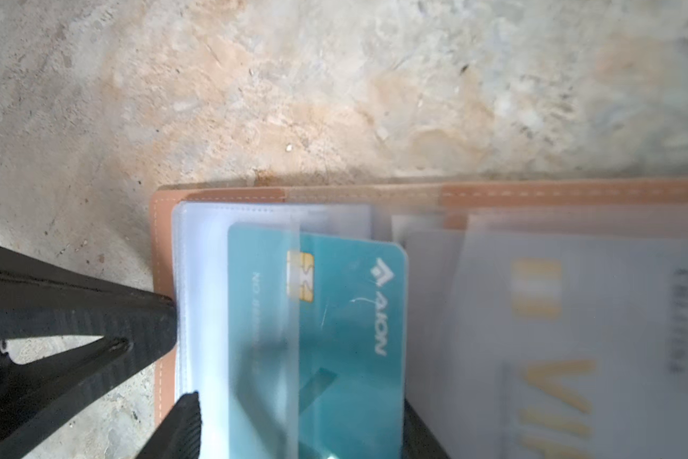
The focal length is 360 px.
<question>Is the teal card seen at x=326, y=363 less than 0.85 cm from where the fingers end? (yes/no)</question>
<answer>no</answer>
